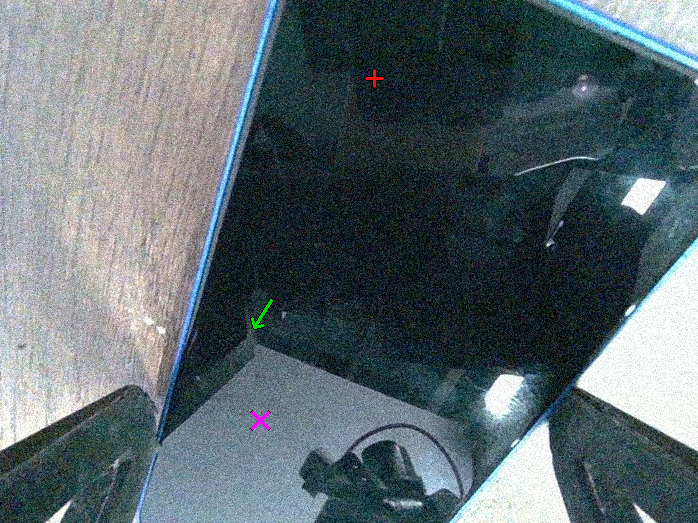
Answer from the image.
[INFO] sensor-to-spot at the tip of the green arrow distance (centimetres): 9
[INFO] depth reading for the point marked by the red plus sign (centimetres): 7
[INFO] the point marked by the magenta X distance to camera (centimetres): 10
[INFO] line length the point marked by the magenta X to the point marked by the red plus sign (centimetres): 8
